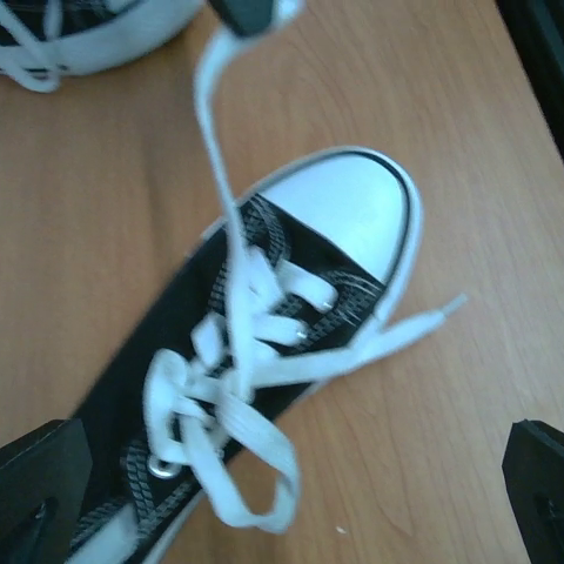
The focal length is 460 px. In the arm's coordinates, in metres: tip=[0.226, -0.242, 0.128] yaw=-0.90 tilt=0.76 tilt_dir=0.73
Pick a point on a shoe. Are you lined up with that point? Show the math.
Shoe: at (37, 41)
Spot straight below the gripper: (311, 443)
Offset right in the image ~ -0.154 m
Offset up in the image ~ 0.219 m
Image right, in the arm's axes = (cos(yaw), sin(yaw)) = (cos(-0.90), sin(-0.90)) = (0.622, -0.783)
Image up, in the arm's axes = (-sin(yaw), cos(yaw)) = (0.783, 0.622)
Move = offset right * image right + offset up * image up = -0.154 * (0.622, -0.783) + 0.219 * (0.783, 0.622) = (0.076, 0.257) m
Goal = tip + move = (0.226, -0.242) + (0.076, 0.257) = (0.302, 0.015) m
Distance to move = sqrt(0.076**2 + 0.257**2) = 0.268 m
Lined up (within 0.02 m)? 0.268 >= 0.02, so no
